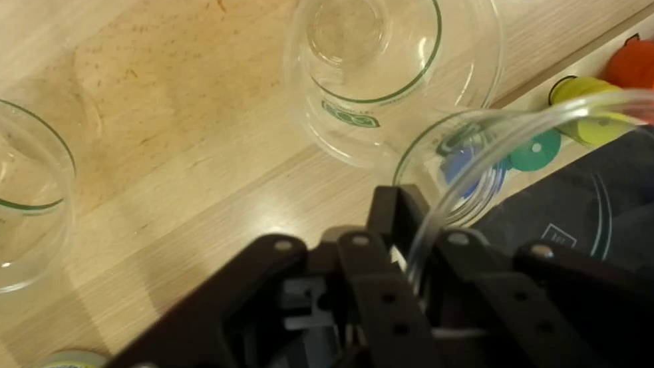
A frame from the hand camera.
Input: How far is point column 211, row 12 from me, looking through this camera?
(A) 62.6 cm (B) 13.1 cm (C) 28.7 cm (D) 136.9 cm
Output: (C) 28.7 cm
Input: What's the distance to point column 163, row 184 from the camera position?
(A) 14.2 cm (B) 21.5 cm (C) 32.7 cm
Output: (C) 32.7 cm
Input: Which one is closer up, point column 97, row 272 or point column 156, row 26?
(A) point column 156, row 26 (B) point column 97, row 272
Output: (A) point column 156, row 26
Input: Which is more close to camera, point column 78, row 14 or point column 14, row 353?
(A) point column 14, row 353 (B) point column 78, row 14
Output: (B) point column 78, row 14
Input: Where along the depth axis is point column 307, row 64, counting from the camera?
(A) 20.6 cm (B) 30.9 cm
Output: (B) 30.9 cm
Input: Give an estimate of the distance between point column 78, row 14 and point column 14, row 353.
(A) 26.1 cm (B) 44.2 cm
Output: (A) 26.1 cm
